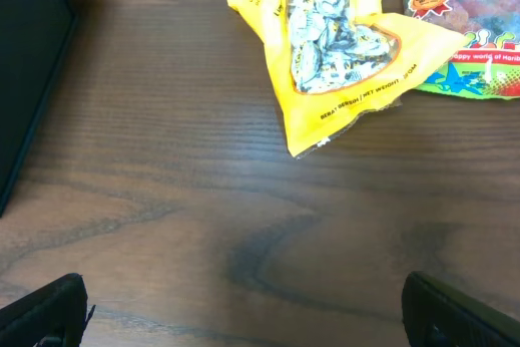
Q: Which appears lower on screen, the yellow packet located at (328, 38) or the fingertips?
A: The fingertips.
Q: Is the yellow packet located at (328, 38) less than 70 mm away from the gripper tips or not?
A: No.
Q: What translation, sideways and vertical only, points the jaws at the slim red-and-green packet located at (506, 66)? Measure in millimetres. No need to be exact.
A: 165 mm right / 52 mm up.
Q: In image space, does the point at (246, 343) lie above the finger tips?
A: No.
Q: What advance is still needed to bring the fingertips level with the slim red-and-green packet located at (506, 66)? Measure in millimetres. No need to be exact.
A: Around 140 mm.
